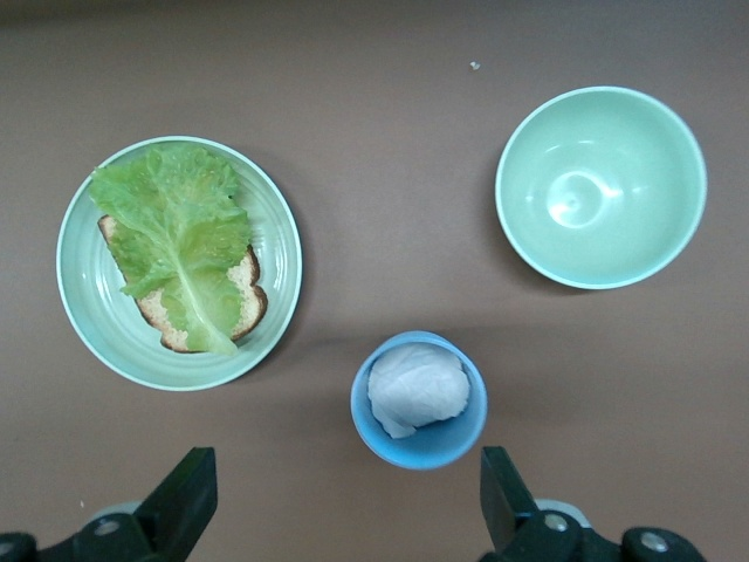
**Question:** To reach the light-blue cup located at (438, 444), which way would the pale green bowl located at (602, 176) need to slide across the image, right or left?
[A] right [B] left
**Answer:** B

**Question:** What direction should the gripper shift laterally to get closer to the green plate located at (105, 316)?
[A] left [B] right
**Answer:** A

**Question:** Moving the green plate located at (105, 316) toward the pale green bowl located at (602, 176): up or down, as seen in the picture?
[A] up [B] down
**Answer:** A

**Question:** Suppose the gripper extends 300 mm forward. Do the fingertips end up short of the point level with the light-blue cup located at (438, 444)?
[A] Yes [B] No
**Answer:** B

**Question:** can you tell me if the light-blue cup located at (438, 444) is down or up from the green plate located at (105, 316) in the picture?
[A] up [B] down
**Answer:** B

